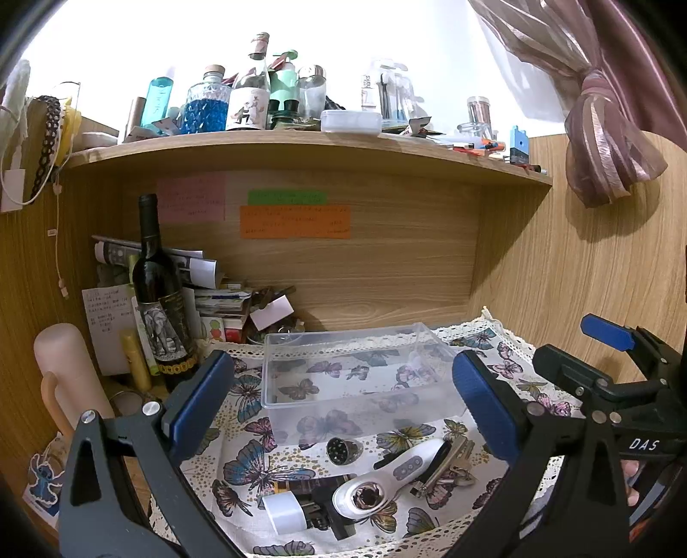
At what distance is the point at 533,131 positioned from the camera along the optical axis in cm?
39.2

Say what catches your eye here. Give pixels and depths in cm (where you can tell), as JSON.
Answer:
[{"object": "butterfly cloth", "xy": [253, 468], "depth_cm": 21.9}, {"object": "wine bottle", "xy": [161, 300], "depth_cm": 27.4}, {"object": "pink cylinder", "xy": [69, 377]}, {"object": "clear plastic box", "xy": [352, 369]}, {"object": "white cap", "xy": [285, 513]}, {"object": "clip", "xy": [447, 462], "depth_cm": 22.0}]

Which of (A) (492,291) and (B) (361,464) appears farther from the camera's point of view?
(A) (492,291)

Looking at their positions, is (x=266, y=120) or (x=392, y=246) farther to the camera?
(x=392, y=246)

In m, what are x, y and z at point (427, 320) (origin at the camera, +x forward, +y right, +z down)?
(0.605, 0.201, 0.104)

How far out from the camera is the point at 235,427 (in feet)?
0.90

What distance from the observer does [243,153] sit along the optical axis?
28.3cm

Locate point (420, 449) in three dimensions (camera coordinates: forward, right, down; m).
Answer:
(0.237, 0.084, 0.189)

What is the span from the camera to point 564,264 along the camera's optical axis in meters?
0.34

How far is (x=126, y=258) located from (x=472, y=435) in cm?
54.6

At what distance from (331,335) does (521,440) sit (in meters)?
0.36

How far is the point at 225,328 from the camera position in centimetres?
38.8

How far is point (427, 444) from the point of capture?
0.24 metres

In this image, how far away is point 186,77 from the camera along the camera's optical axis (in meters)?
0.36

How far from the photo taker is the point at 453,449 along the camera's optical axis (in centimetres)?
24.2

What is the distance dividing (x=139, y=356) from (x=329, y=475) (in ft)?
1.04

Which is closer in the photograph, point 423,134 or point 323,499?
point 323,499

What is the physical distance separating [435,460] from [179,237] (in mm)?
535
